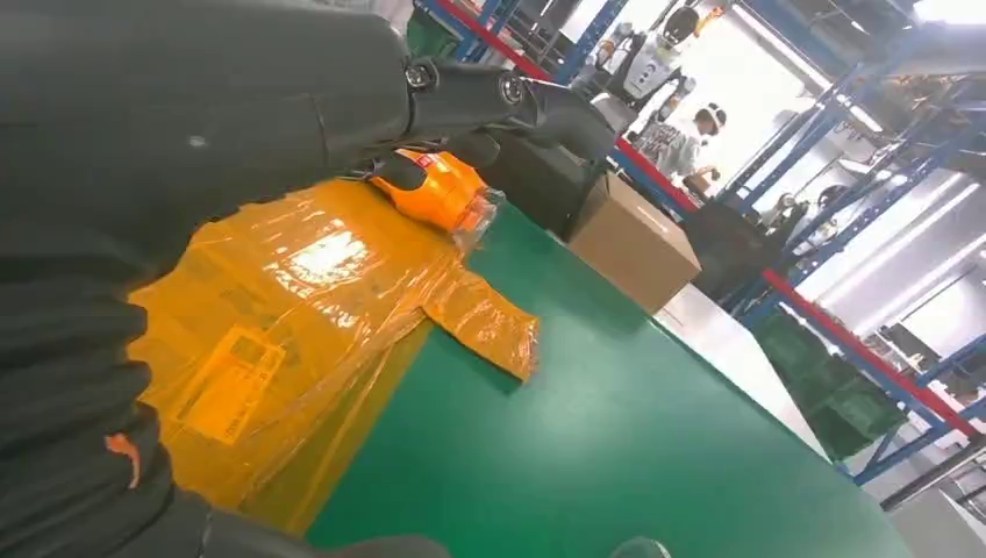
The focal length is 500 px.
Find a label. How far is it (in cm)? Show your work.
Pixel: (227, 386)
Opposite edges: (201, 367), (260, 400)
Apparent size = √((260 − 201)² + (400 − 367)²) = 68 px
Actual size ≈ 3.7 cm
Distance from the camera = focal length × actual size ÷ apparent size = 500 × 3.7 ÷ 68 = 27.2 cm
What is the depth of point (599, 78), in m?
3.42
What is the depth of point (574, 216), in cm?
94.1
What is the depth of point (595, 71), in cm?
335.8
